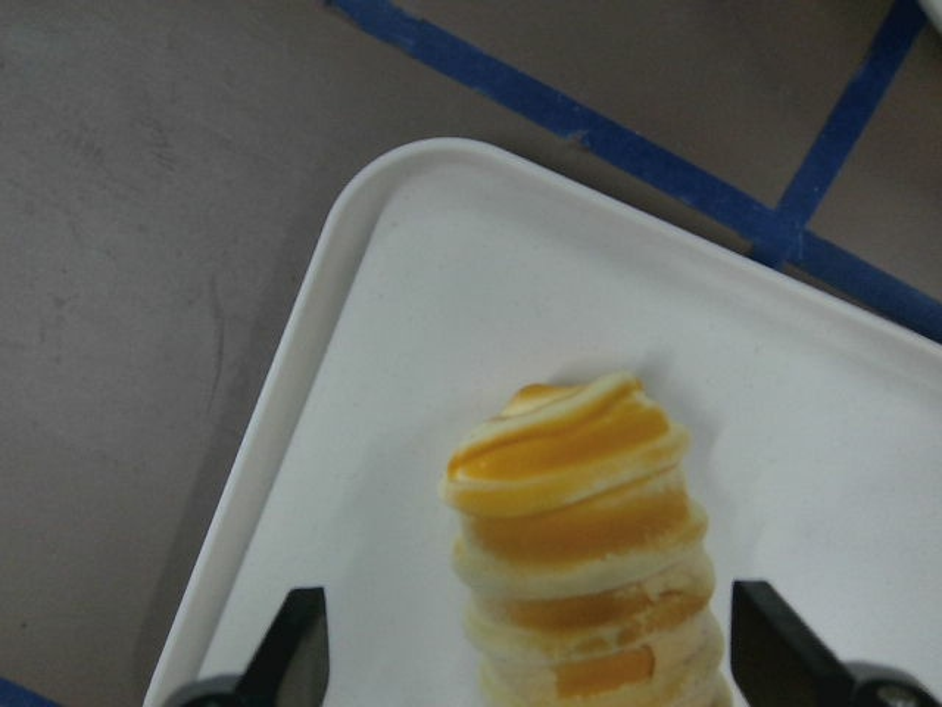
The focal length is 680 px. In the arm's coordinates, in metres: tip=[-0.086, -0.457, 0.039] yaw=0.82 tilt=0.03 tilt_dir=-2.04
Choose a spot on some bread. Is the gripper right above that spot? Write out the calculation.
Bread: at (582, 503)
Going straight down, the gripper lands at: (523, 594)
Gap right in the image ≈ 0.015 m
Gap up in the image ≈ 0.022 m
Image right, in the arm's axes = (cos(yaw), sin(yaw)) = (cos(0.82), sin(0.82)) = (0.682, 0.731)
Image up, in the arm's axes = (-sin(yaw), cos(yaw)) = (-0.731, 0.682)
Move = gap right × image right + gap up × image up = 0.015 × (0.682, 0.731) + 0.022 × (-0.731, 0.682) = (-0.006, 0.026) m
Target = tip + move = (-0.086, -0.457) + (-0.006, 0.026) = (-0.092, -0.431) m
Distance to move = √((-0.006)² + 0.026²) = 0.027 m
Lined up (within 0.02 m)? 0.027 ≥ 0.02, so no
